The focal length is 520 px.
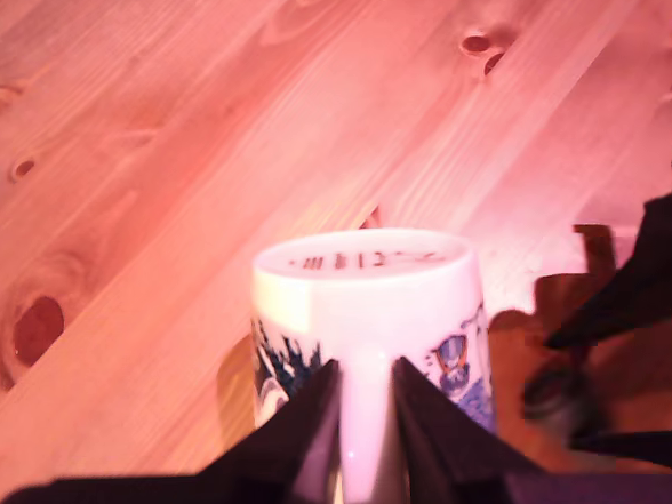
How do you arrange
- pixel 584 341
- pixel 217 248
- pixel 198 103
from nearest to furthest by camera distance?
pixel 584 341, pixel 217 248, pixel 198 103

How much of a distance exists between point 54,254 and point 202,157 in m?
0.102

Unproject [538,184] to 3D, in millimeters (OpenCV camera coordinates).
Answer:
(117, -39, 297)

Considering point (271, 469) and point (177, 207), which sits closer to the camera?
point (271, 469)

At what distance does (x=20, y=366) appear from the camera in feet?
0.951

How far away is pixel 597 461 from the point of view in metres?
0.252

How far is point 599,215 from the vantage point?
289 millimetres

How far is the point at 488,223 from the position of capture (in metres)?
0.293

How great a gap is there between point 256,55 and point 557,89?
188mm

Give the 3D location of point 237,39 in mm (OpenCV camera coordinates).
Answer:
(-64, -138, 342)

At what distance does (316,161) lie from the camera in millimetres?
313

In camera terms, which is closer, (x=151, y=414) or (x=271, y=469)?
(x=271, y=469)

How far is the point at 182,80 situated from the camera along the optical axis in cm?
33.6

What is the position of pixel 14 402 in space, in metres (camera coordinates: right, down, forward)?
(-0.173, 0.082, 0.284)

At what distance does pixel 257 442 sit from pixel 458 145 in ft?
0.833

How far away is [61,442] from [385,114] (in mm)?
258

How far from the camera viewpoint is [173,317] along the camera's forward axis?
291 mm

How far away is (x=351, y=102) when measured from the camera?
12.69 inches

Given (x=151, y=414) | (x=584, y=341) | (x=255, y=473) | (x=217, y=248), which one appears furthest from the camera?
(x=217, y=248)

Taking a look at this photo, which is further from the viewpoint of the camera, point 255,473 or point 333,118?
point 333,118

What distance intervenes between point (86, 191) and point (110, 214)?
0.87 inches

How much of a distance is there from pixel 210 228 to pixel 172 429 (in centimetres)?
11.3

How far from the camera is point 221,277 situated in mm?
296
